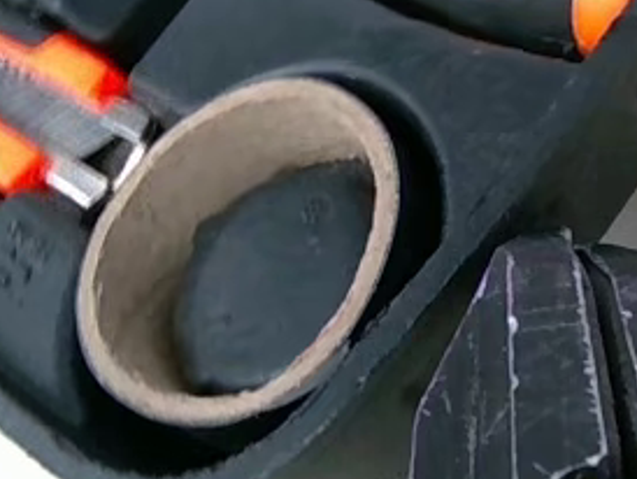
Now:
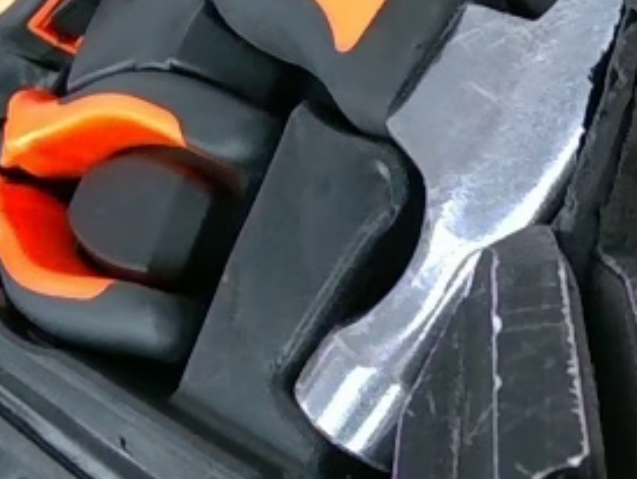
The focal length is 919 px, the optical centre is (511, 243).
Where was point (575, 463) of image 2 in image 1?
on the gripper
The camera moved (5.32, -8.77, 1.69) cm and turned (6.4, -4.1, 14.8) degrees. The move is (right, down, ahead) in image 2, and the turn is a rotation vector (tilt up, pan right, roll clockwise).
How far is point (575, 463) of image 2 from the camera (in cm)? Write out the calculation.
In image 1: it moves with the camera, so can't triangulate
Depth by eye: about 6.3 cm
